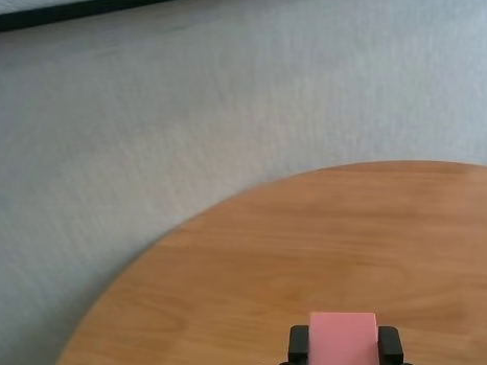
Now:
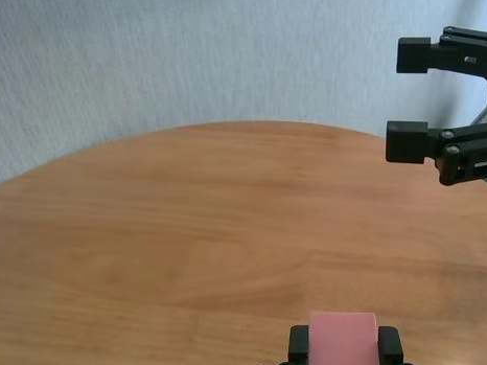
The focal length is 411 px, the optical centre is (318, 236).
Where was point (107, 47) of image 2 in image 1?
[266, 106]
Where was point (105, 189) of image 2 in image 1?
[269, 223]
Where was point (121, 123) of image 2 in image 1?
[272, 168]
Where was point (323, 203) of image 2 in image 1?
[465, 232]
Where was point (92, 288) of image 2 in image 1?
[277, 304]
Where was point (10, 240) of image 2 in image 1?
[204, 265]
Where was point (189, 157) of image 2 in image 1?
[334, 194]
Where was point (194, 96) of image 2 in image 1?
[327, 142]
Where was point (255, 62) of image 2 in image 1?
[376, 108]
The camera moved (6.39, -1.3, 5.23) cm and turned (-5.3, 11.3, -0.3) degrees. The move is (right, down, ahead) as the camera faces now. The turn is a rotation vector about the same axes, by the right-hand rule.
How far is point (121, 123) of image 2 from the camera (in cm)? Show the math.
Same point in image 1: (272, 168)
Lens distortion: small
Without the rotation = (272, 168) rotated by (5.3, -11.3, 0.3) degrees = (186, 124)
Shift in x = 186 − 121 = 65 px
Pixels from centre = 186 − 318 = -132 px
Depth = (focal length × move right − pixels from centre × move ahead) / shift = (411 × 6.39 − (-132) × 5.23) / 65 = (2626.29 − (-690.36)) / 65 = 3316.65 / 65 = 51.0 cm
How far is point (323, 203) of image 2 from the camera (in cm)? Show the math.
Same point in image 1: (465, 232)
Lens distortion: small
Without the rotation = (465, 232) rotated by (5.3, -11.3, 0.3) degrees = (379, 195)
Shift in x = 379 − 323 = 56 px
Pixels from centre = 379 − 318 = 61 px
Depth = (focal length × move right − pixels from centre × move ahead) / shift = (411 × 6.39 − 61 × 5.23) / 56 = (2626.29 − 319.03) / 56 = 2307.26 / 56 = 41.2 cm
